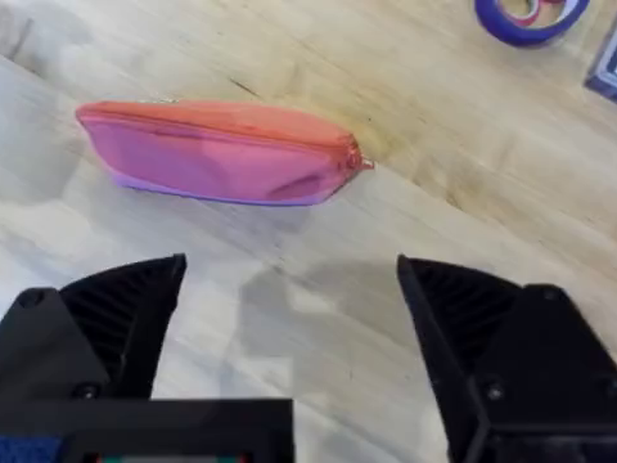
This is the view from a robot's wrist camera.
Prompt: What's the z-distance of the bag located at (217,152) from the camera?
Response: roughly 35.5 cm

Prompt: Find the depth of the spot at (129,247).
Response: roughly 43.2 cm

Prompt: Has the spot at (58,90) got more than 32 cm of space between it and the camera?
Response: yes

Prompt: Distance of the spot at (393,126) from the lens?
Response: roughly 44.6 cm

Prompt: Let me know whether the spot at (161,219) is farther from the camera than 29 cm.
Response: yes

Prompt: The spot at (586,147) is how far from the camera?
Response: roughly 45.0 cm

